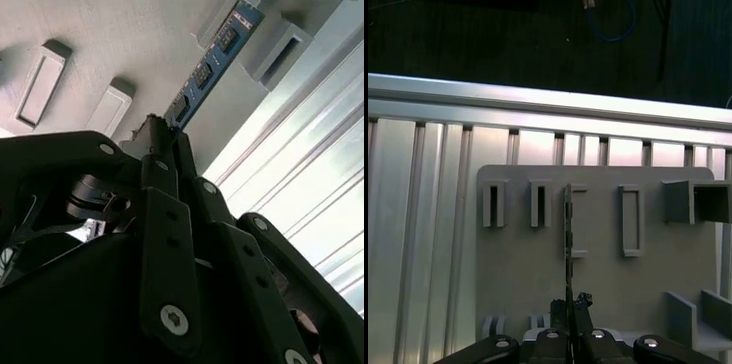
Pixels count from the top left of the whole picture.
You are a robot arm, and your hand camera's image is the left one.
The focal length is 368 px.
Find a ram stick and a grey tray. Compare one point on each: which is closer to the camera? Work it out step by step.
Ram stick: pixel (218, 50), depth ≈ 15.0 cm
Grey tray: pixel (121, 17), depth ≈ 21.8 cm
Compare the depths: 15.0 < 21.8
Closer: ram stick
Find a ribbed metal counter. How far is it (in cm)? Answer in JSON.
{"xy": [343, 155], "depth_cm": 25.5}
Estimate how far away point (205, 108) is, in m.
0.241
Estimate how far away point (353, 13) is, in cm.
21.0
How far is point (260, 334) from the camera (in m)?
0.073
